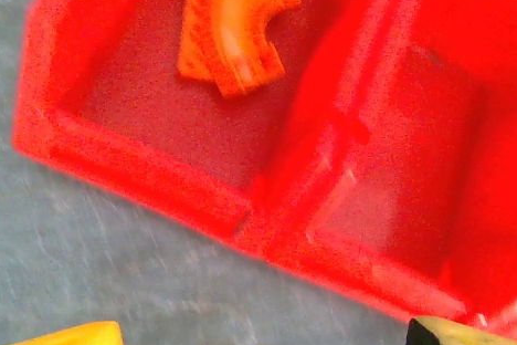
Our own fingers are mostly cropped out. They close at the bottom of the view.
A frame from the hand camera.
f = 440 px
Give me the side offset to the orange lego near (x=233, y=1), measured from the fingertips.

1.6 cm left

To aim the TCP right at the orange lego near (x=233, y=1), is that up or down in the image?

up

